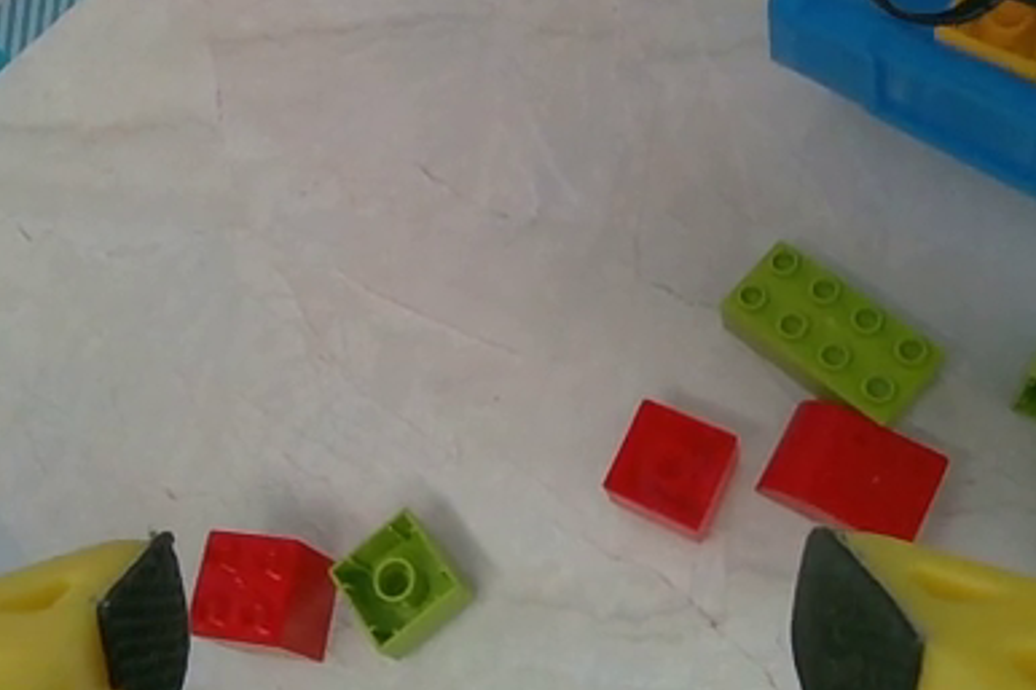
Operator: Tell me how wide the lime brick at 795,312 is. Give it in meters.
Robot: 0.034 meters.
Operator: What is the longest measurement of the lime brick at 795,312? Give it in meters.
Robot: 0.061 meters.
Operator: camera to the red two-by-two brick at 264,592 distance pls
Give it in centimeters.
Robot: 32.0 centimeters.
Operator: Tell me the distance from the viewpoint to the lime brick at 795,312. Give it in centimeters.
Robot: 33.8 centimeters.
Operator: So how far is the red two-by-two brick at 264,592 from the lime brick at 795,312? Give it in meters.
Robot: 0.187 meters.
